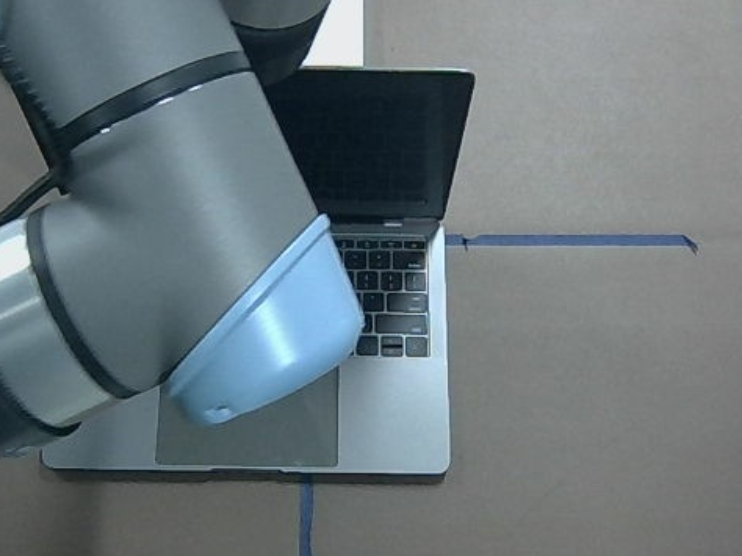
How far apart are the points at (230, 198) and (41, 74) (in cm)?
7.1
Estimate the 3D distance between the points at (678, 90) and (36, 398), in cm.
74.3
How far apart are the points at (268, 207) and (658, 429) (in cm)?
56.5
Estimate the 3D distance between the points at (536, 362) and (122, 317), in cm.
54.9
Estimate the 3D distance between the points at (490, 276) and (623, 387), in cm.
13.7
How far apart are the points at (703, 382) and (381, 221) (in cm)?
28.5
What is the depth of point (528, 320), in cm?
87.7
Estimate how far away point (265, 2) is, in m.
0.456
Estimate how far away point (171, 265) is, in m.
0.359
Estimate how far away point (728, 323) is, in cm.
87.7
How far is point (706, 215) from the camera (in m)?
0.906
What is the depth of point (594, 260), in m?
0.893
